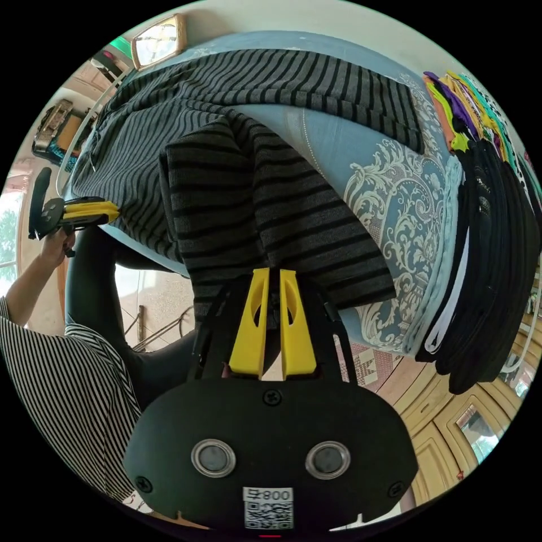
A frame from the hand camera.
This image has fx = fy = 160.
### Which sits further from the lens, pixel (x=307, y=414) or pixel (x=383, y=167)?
pixel (x=383, y=167)

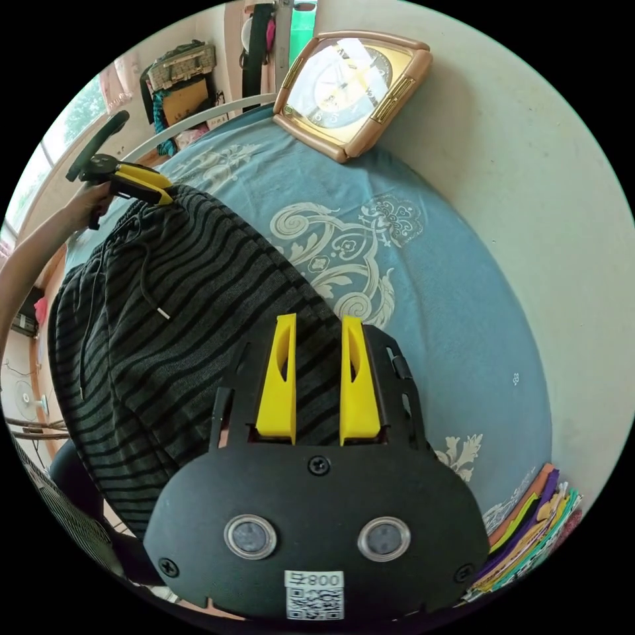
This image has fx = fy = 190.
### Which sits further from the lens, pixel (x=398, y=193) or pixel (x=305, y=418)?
pixel (x=398, y=193)

